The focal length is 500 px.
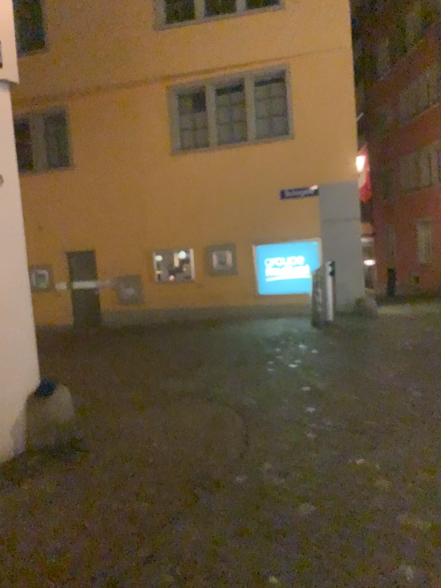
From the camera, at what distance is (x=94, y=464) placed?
376 cm

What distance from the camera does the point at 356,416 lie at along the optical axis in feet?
14.4

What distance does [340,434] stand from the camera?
402cm

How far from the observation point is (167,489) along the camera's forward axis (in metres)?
3.32

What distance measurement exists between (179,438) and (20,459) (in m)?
1.25

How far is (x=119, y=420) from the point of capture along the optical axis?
4.66m

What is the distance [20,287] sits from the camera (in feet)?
13.4

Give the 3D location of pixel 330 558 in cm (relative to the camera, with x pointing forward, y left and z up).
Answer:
(244, -55, -133)

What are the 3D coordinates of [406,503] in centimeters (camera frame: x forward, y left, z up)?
(289, -109, -125)

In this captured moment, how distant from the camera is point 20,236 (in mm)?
4051

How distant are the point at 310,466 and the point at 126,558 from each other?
1.42 m

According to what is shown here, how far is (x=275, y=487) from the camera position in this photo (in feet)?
10.6

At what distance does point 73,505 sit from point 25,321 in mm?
1593

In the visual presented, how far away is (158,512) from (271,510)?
2.26 ft

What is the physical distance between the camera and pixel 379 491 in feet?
9.98

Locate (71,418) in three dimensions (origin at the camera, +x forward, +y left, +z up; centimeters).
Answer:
(423, 126, -111)
